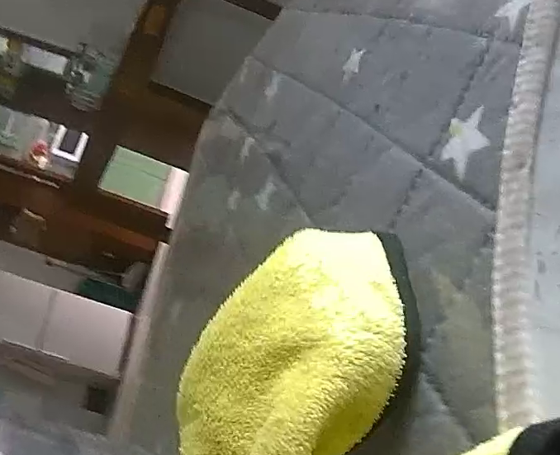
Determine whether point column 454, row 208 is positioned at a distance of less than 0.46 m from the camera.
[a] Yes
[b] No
a
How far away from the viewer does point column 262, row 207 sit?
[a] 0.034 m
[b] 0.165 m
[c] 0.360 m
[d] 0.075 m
c
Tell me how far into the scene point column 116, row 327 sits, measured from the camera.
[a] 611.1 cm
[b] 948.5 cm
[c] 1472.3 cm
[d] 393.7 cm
d
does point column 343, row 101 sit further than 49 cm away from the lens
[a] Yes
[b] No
b
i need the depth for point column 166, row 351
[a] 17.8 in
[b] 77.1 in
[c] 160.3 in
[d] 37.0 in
a
